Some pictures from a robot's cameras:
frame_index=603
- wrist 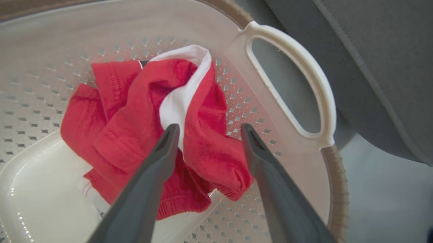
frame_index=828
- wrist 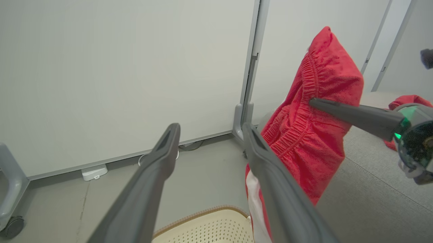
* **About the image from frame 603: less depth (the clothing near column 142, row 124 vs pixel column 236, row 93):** clothing near column 142, row 124
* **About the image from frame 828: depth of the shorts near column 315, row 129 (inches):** 6.9
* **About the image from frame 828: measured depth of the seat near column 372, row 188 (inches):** 13.1
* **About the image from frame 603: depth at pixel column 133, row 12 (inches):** 4.9
